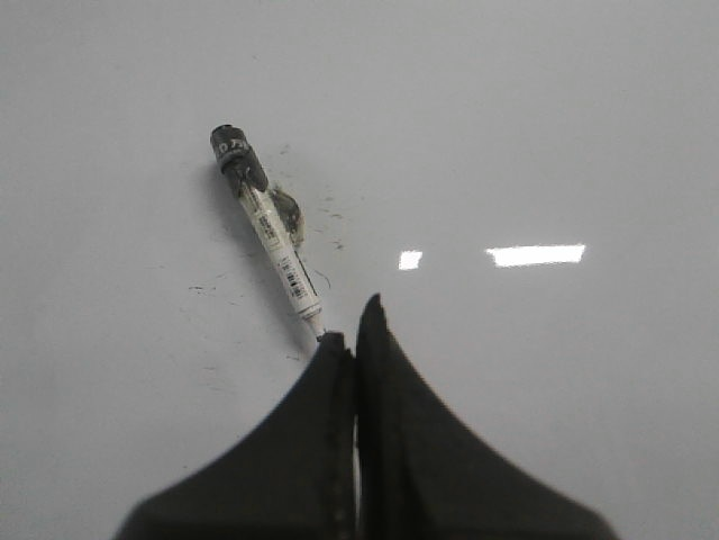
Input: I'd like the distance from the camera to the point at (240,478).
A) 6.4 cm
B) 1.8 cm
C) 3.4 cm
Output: A
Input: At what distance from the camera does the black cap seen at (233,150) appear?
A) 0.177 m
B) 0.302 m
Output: B
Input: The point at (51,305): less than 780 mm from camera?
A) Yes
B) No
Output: A
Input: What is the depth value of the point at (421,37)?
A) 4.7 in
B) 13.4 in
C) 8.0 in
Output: B
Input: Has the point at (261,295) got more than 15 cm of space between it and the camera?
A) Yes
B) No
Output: A
